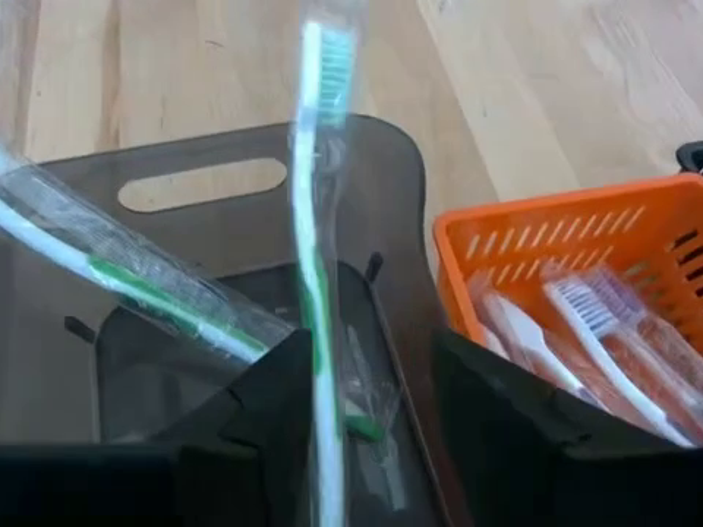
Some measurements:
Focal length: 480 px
From the fingertips, the distance to the orange bin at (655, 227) comes to 6.1 in.
